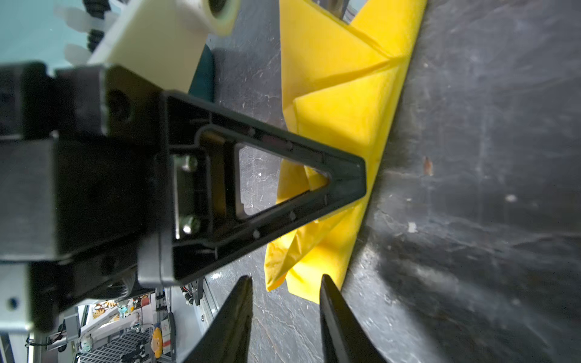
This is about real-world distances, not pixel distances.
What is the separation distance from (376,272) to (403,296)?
0.045ft

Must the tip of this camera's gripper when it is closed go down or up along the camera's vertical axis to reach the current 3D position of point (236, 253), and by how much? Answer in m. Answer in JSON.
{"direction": "up", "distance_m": 0.023}

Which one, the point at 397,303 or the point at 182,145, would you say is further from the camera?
the point at 397,303

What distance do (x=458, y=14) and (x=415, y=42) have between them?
14mm

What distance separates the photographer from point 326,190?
81 millimetres

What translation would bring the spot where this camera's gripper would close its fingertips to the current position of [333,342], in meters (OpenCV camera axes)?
(0.018, 0.005, -0.023)

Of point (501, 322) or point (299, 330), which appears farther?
point (299, 330)

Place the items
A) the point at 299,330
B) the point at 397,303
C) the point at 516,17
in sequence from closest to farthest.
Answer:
the point at 516,17
the point at 397,303
the point at 299,330

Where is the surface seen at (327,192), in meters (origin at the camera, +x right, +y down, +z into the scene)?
(0.017, 0.007, 0.082)

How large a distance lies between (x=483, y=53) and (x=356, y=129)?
45 mm

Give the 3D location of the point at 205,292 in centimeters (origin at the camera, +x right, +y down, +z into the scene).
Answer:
(-14.7, 20.4, 37.4)

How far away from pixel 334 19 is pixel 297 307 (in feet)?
0.563

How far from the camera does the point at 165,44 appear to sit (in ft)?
0.291

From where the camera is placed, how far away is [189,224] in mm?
72

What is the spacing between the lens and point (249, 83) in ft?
0.673

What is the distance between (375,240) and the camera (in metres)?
0.100

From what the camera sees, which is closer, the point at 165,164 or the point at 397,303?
the point at 165,164

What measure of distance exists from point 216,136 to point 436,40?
92 mm

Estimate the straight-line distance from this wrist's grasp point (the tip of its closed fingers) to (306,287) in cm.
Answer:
3.6

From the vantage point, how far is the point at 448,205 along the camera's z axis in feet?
0.249

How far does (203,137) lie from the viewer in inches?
2.96

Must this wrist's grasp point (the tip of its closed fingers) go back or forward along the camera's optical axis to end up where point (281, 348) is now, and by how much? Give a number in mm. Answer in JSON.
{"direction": "forward", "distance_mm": 76}

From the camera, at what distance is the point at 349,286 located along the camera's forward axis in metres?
0.113

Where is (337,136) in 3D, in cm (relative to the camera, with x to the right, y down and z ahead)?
(2.4, -1.6, 9.5)

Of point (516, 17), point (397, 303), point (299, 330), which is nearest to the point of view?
point (516, 17)

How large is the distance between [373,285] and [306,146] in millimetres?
75

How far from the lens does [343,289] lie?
0.117 metres
